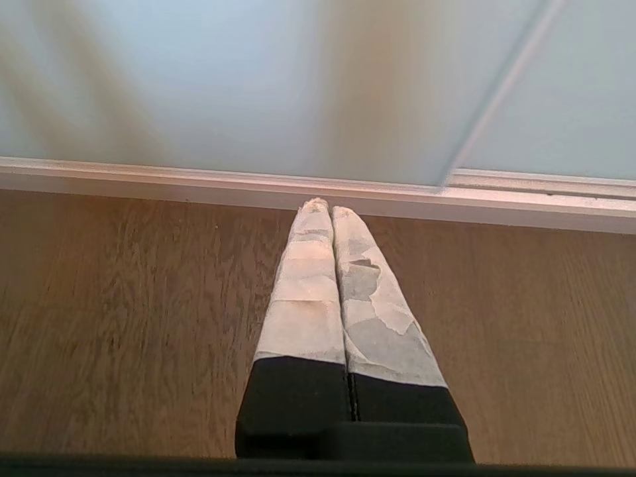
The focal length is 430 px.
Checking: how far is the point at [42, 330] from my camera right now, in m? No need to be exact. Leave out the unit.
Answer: 0.66
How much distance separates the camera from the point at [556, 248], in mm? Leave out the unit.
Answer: 811
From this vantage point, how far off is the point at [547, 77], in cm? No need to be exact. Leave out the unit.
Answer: 54
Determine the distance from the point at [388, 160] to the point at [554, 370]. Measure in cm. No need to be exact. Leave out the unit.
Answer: 44
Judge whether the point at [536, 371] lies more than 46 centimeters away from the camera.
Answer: Yes.
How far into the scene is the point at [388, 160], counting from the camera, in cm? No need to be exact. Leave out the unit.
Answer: 68
